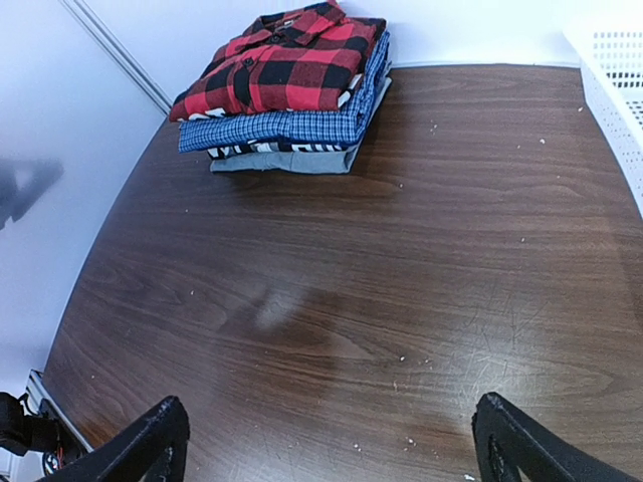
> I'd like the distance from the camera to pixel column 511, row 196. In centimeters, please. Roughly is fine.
32 cm.
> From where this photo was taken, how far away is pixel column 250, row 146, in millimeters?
454 mm.
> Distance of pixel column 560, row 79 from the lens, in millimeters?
363 mm.
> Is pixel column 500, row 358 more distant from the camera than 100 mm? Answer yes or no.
Yes.
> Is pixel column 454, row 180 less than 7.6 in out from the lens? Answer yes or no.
No.
